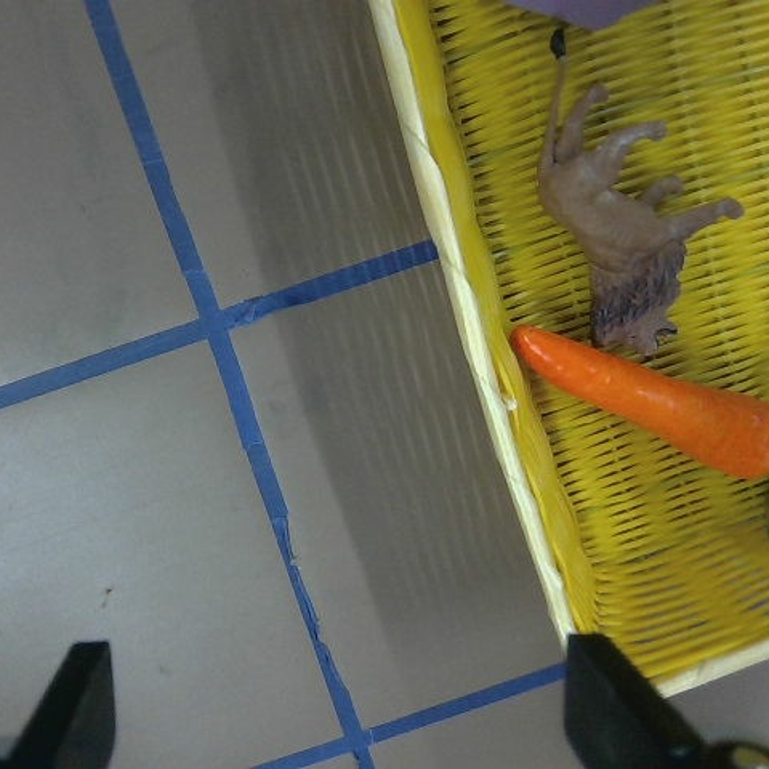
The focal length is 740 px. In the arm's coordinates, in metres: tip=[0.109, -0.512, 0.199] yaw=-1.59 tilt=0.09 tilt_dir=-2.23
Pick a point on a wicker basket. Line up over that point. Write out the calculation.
Wicker basket: at (654, 553)
Where the gripper would land: (275, 443)
Error right in the picture ≈ 0.186 m
Error up in the picture ≈ -0.061 m
Picture right, in the arm's axes = (cos(yaw), sin(yaw)) = (cos(-1.59), sin(-1.59)) = (-0.019, -1.000)
Picture up, in the arm's axes = (-sin(yaw), cos(yaw)) = (1.000, -0.019)
Move = error right × picture right + error up × picture up = 0.186 × (-0.019, -1.000) + (-0.061) × (1.000, -0.019) = (-0.065, -0.185) m
Target = tip + move = (0.109, -0.512) + (-0.065, -0.185) = (0.044, -0.697) m
Length of the move = √((-0.065)² + (-0.185)²) = 0.196 m
Already lined up (within 0.02 m)? 0.196 ≥ 0.02, so no
